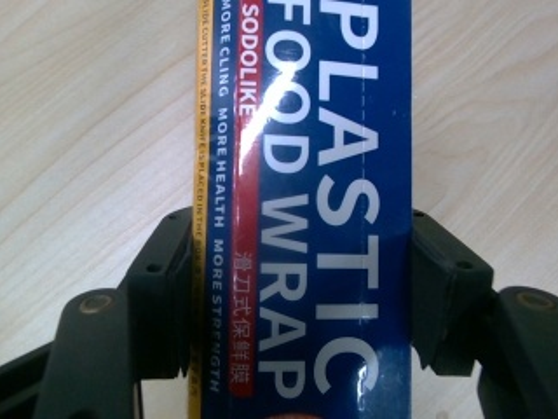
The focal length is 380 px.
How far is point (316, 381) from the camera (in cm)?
7.8
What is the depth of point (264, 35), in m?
0.083
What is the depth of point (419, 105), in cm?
19.4
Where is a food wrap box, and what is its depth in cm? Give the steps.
Location: (300, 210)
Edge pixels: (194, 208), (410, 210)
Apparent span = √((410 − 194)² + (210 − 208)²) = 216 px
Real span ≈ 4.8 cm
Distance from the camera = focal length × real span ÷ apparent span = 380 × 4.8 ÷ 216 = 8.4 cm
